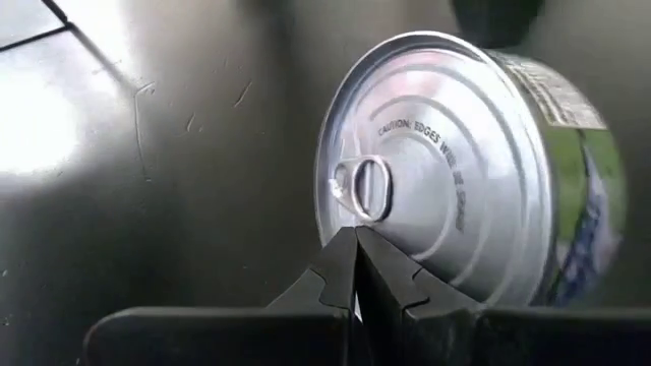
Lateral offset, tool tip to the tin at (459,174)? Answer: That's 0.025 metres to the right.
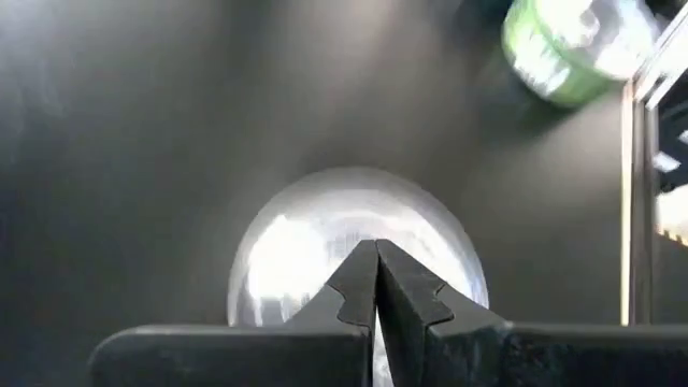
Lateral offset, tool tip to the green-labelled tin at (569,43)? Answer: That's 0.121 metres to the right.
